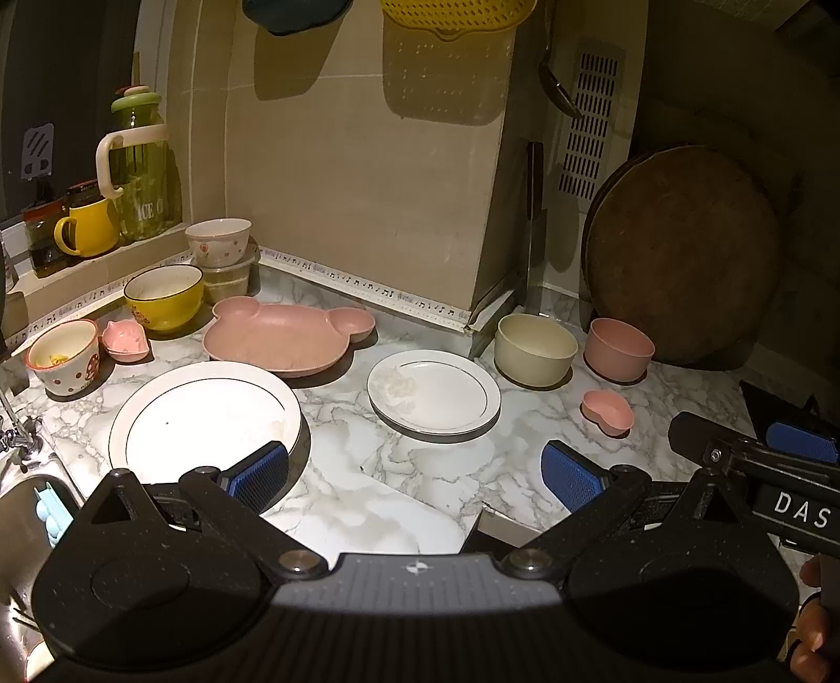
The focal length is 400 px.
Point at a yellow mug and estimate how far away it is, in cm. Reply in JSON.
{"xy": [90, 229], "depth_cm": 41.6}
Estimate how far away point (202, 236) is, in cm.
51.5
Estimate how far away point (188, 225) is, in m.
0.58
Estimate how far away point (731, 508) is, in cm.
6.4
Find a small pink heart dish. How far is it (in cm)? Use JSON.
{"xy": [608, 411], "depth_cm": 46.5}
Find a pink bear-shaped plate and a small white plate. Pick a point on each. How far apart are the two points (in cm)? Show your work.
Pink bear-shaped plate: at (286, 337), depth: about 53.7 cm
Small white plate: at (433, 390), depth: about 47.8 cm
Gap across the image: about 21.5 cm
Depth gap = 53.7 - 47.8 = 5.9 cm
Distance = sqrt(gap across the image^2 + depth gap^2) = sqrt(21.5^2 + 5.9^2) = 22.3 cm
